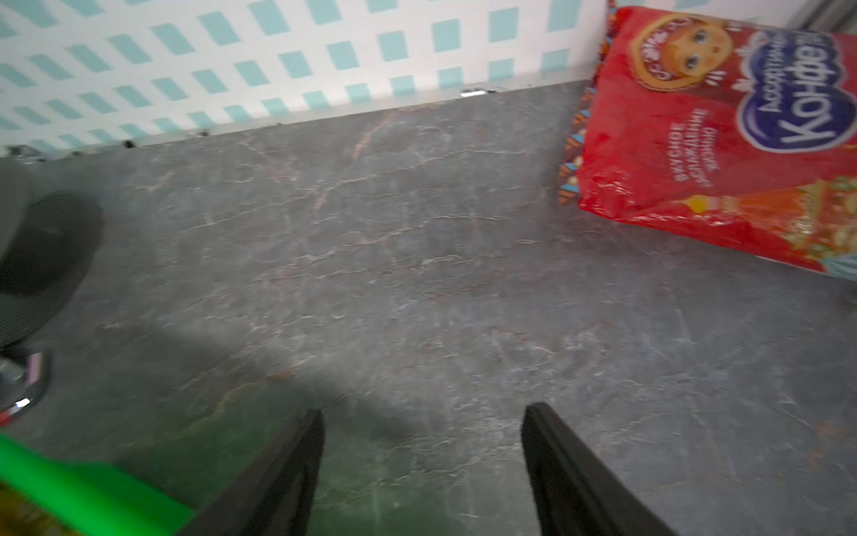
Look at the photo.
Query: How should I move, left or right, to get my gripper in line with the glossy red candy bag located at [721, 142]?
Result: Right
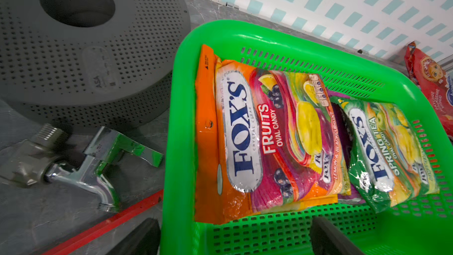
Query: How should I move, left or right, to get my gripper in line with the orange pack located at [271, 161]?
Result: Right
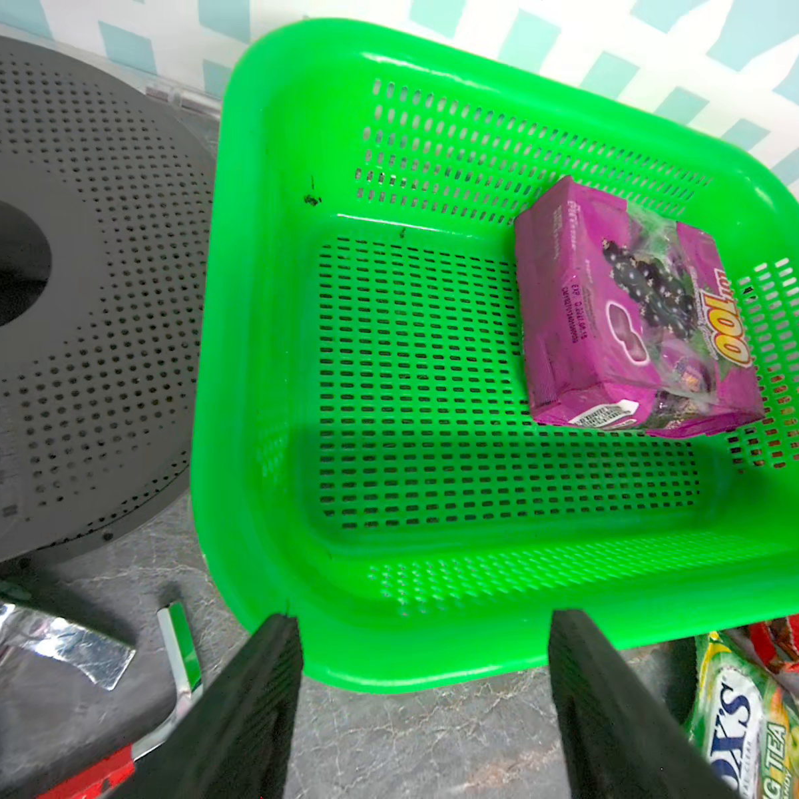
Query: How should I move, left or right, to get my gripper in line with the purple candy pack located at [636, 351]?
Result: Right
